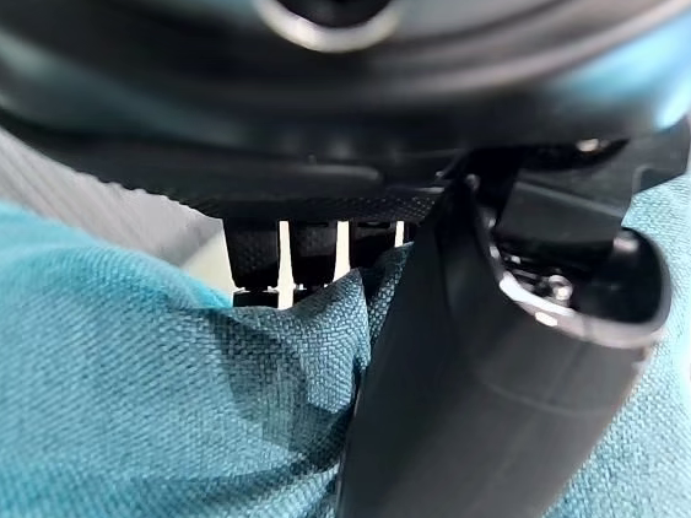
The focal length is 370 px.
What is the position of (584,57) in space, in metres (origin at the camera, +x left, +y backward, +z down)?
(-0.030, -0.046, -0.025)

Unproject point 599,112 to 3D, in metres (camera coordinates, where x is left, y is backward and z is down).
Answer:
(-0.036, -0.051, -0.021)

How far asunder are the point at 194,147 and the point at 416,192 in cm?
4.3

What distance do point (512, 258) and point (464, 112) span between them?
0.03m

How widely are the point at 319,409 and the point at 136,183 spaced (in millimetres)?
60

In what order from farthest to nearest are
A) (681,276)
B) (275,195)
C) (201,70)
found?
(681,276)
(275,195)
(201,70)

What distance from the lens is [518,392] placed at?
6.2cm

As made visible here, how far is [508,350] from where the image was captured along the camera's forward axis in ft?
0.20

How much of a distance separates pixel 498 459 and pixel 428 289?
0.04 m

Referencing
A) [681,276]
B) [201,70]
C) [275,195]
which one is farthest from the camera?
[681,276]

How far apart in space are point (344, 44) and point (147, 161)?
0.119ft

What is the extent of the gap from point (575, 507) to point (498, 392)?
5.1 cm

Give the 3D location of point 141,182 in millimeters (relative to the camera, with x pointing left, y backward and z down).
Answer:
(36, -68, -14)

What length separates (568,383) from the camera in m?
0.06

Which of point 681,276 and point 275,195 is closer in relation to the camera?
point 275,195

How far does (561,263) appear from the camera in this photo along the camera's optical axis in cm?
6.8

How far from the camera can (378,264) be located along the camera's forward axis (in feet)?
0.33

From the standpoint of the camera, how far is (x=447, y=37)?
0.156ft

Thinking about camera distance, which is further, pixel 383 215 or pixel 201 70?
pixel 383 215

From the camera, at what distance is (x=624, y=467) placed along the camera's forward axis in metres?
0.09

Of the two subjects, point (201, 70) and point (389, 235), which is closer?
point (201, 70)

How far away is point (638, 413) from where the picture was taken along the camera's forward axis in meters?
0.09

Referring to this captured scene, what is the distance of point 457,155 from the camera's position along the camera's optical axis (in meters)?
0.06
